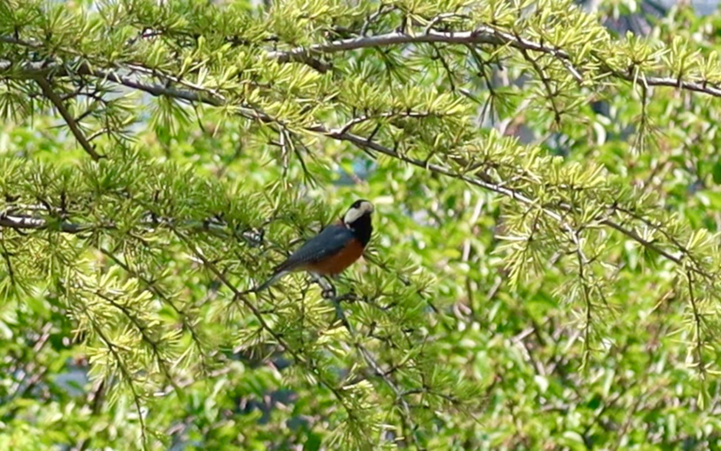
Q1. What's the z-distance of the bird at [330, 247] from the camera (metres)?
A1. Depth: 1.568m.

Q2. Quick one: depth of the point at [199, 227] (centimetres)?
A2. Roughly 138.1cm.

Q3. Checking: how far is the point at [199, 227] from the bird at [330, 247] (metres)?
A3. Somewhere around 0.213m.

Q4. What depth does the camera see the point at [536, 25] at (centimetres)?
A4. I'd estimate 139.9cm.

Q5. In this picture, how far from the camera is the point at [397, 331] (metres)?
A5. Close to 1.454m.

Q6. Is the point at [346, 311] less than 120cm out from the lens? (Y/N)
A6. N

